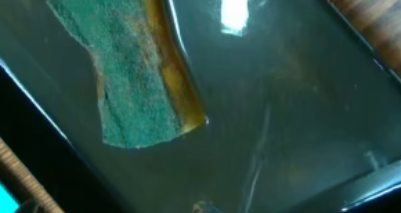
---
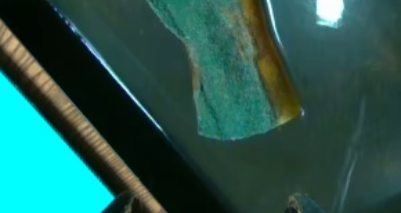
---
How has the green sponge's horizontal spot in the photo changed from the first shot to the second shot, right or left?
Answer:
right
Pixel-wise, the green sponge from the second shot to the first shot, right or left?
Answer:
left
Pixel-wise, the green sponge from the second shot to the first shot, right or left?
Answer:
left
